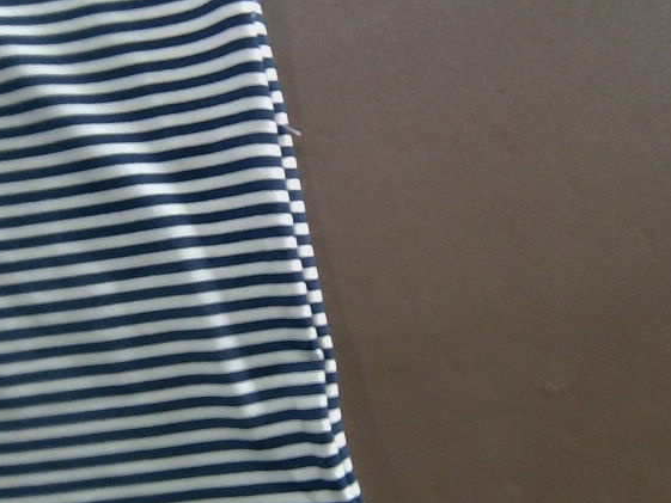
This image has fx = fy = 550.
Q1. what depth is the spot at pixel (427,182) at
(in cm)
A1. approximately 15.5cm

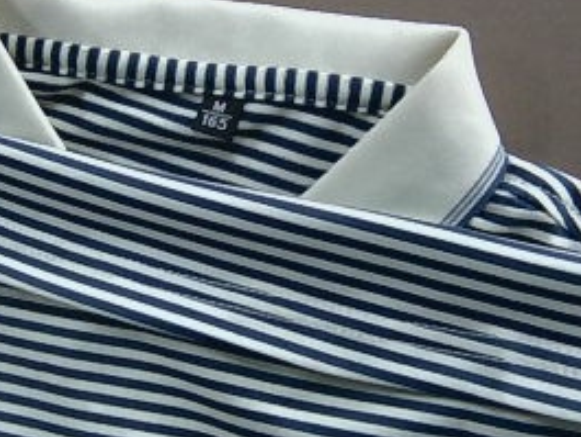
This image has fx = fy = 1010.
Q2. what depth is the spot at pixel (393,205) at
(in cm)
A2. approximately 28.8cm

